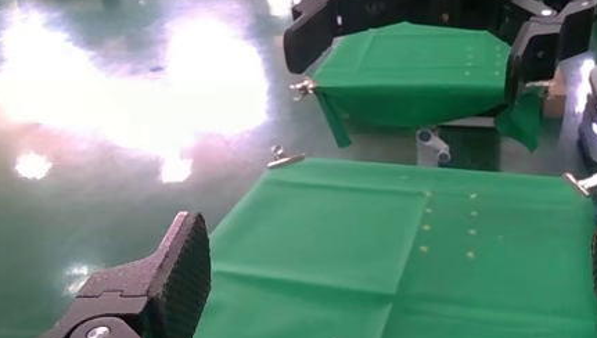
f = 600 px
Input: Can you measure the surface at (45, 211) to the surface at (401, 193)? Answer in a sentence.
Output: The actual distance between the surface at (45, 211) and the surface at (401, 193) is close to 1.560 m.
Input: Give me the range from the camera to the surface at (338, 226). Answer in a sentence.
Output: The z-distance from the camera to the surface at (338, 226) is 0.940 m.
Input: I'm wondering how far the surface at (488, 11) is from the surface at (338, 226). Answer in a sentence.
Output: As the crow flies, the surface at (338, 226) to the surface at (488, 11) is 0.635 m.
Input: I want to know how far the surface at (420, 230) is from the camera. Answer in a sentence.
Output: The estimated depth of the surface at (420, 230) from the camera is 0.916 m.
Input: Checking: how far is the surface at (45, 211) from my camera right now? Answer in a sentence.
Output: In camera coordinates, the surface at (45, 211) has a depth of 2.170 m.
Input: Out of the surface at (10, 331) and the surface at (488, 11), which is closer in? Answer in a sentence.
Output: The nearer to the camera, of the surface at (10, 331) and the surface at (488, 11), is the surface at (488, 11).
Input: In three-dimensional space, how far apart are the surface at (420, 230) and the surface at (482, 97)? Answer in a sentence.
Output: The Euclidean distance from the surface at (420, 230) to the surface at (482, 97) measures 0.602 m.
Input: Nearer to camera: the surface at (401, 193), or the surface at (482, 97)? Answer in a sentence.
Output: In this photo, of the surface at (401, 193) and the surface at (482, 97), the one closer to the camera is the surface at (401, 193).
